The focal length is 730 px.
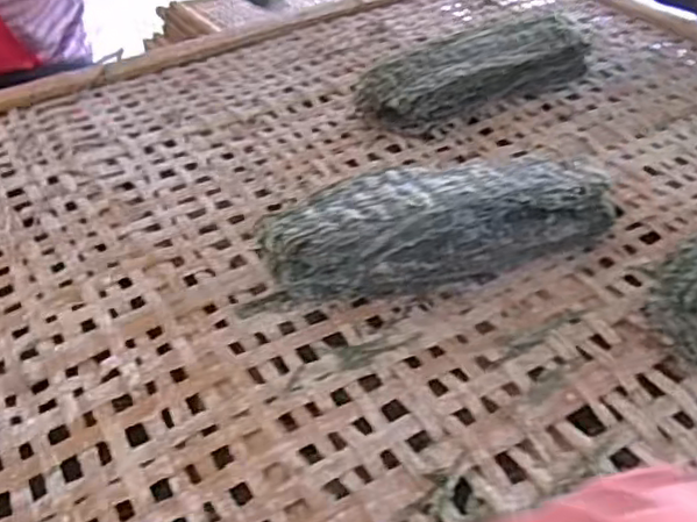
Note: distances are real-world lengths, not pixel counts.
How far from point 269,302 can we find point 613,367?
205 mm

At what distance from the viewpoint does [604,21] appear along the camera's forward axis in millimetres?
818

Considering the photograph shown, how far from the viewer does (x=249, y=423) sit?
1.276ft

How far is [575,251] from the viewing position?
51.0 cm

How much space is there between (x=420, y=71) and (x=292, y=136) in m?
0.119

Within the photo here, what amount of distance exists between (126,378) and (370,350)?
14.1 cm

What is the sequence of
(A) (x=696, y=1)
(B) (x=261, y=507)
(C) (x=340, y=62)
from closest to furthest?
(B) (x=261, y=507) → (A) (x=696, y=1) → (C) (x=340, y=62)

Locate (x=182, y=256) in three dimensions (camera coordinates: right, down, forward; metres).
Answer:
(-0.112, -0.003, 0.486)

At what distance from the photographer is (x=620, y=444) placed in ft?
1.298

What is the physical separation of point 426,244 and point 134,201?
8.66 inches

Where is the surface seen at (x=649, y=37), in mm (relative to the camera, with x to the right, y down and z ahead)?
(324, -242, 800)

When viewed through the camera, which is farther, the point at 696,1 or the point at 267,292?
the point at 696,1

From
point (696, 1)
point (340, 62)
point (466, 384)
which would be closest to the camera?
point (466, 384)

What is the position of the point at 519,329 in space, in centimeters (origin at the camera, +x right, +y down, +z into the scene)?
(10.3, 4.1, 45.2)

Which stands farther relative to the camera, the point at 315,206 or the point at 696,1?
the point at 696,1

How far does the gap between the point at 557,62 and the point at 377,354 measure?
0.370 meters

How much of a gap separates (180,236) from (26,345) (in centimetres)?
12.7

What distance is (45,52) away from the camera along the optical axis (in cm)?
82.1

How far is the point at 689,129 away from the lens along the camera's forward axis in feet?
2.100

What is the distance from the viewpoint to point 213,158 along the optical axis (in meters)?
0.581

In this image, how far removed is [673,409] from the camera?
1.364ft

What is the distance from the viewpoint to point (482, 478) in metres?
0.373

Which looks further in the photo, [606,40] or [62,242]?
[606,40]
